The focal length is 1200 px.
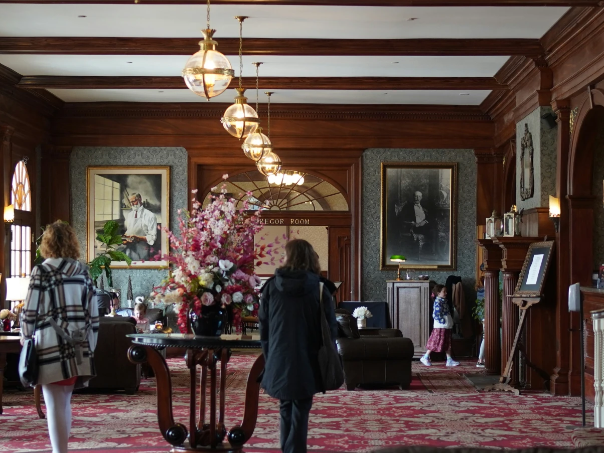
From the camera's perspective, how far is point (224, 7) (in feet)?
39.8

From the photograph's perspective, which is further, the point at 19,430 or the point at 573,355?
the point at 573,355

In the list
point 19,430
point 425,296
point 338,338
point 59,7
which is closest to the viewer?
point 19,430

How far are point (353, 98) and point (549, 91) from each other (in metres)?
5.10

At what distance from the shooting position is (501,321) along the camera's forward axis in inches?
621

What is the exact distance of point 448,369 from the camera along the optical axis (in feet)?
56.7

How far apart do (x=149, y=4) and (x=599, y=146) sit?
18.7 ft

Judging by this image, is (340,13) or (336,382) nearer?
(336,382)

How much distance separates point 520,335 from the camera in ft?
45.6

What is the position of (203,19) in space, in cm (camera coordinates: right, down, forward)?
(-103, -218, 1269)

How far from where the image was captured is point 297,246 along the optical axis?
762 cm

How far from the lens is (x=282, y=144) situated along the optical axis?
19522 mm

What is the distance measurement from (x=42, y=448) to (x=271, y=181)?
28.2 ft

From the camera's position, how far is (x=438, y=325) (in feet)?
60.0

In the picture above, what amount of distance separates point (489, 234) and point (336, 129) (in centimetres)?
361

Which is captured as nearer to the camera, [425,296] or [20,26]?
[20,26]

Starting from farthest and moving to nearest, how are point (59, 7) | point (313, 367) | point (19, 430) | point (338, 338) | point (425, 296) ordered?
point (425, 296)
point (338, 338)
point (59, 7)
point (19, 430)
point (313, 367)

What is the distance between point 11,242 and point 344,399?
6.53 m

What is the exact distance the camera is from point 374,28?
1318cm

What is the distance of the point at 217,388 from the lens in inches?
568

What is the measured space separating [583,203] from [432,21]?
2.63m

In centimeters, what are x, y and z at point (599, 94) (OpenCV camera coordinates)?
(300, -134, 1197)

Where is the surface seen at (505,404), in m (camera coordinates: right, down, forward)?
(2.13, 1.87, 12.46)
